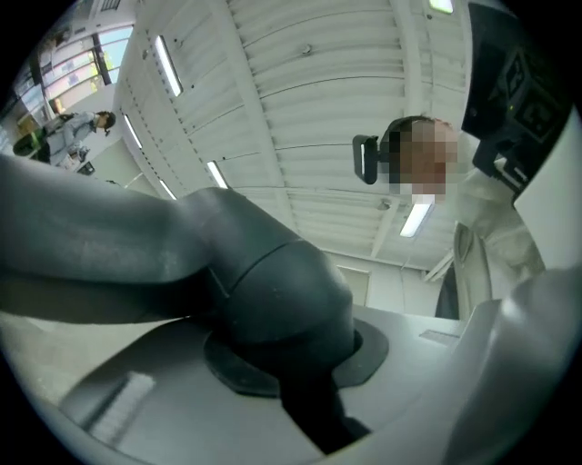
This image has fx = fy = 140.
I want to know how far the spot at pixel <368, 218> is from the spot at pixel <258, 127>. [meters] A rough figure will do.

About 1.99 meters apart.

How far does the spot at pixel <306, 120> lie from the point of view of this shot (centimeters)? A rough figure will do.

Estimated at 130 centimeters.

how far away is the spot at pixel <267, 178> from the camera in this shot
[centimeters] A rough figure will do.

That's 214 centimeters.

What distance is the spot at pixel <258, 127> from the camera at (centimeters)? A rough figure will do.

About 144 centimeters from the camera.

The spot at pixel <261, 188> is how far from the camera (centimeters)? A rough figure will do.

About 231 centimeters from the camera.

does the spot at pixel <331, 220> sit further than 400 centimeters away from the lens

no

